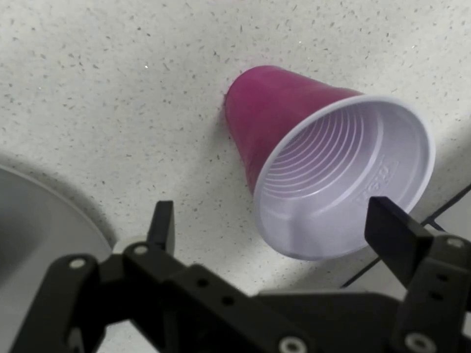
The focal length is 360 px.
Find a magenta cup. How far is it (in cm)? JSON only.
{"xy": [334, 142], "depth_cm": 22.2}
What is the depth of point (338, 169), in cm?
21.9
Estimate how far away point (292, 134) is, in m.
0.147
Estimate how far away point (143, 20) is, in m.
0.223
